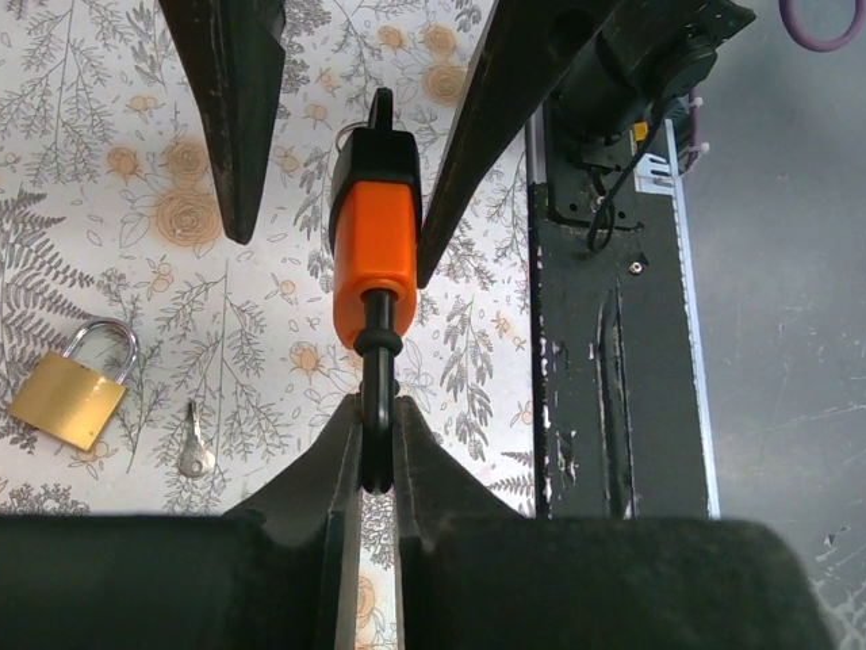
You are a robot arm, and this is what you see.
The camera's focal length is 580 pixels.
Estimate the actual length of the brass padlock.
0.07m
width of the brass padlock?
0.05m
